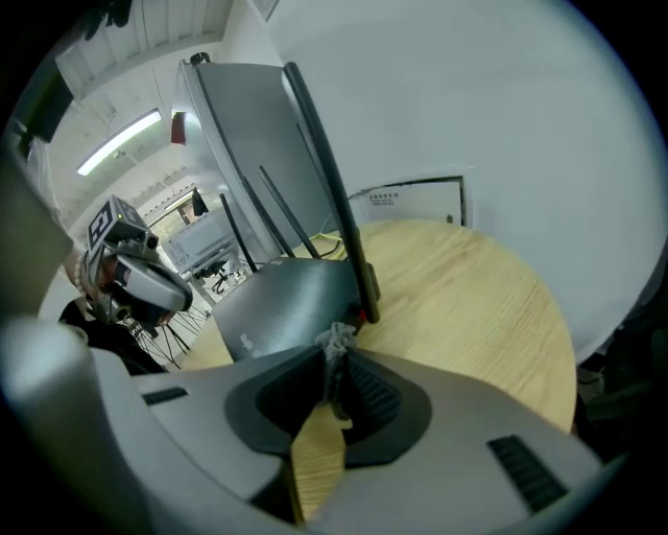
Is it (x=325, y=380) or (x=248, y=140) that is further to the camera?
(x=248, y=140)

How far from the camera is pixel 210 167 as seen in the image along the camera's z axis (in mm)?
404

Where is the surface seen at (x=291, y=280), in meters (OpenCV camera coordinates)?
(-0.059, 0.021, 0.221)

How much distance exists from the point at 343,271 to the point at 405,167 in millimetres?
329

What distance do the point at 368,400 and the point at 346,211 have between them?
111 mm

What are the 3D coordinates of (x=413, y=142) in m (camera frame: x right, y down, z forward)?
(0.182, -0.279, 0.280)

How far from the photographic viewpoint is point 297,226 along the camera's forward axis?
0.860 feet

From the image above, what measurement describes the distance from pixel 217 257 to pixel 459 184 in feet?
4.01

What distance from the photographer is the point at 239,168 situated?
40.9 centimetres

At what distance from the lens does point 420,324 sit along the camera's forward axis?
14.2 cm

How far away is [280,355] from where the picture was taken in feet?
0.28

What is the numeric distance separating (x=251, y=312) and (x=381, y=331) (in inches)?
6.42

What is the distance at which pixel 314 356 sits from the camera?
9.4 centimetres

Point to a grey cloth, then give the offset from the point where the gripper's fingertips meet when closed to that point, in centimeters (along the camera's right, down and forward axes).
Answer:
(335, 338), offset (0.9, 0.0, 0.3)

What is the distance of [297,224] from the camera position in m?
0.26

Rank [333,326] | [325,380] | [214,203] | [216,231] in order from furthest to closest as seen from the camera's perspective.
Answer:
[216,231] → [214,203] → [333,326] → [325,380]

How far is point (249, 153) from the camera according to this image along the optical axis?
0.42 m
